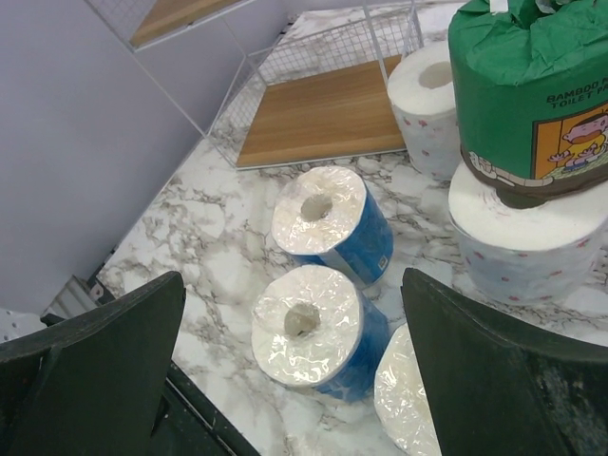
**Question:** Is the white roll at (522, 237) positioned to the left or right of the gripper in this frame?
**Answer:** Right

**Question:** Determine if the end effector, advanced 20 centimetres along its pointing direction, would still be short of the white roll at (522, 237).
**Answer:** No

